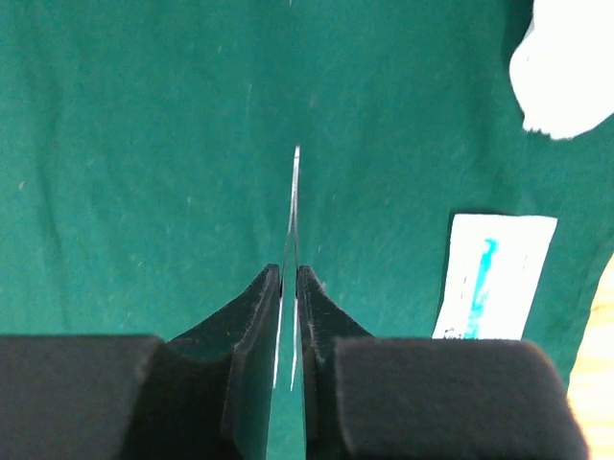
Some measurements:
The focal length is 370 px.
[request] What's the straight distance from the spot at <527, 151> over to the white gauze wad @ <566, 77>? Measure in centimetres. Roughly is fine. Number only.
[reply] 3
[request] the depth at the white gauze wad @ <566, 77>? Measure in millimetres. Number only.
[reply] 148
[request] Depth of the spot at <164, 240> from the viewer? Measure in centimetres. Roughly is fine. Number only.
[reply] 17
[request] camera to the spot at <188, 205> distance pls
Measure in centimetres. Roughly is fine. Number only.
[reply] 17
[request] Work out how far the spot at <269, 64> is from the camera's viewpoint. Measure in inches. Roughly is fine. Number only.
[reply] 6
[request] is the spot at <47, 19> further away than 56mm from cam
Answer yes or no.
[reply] yes
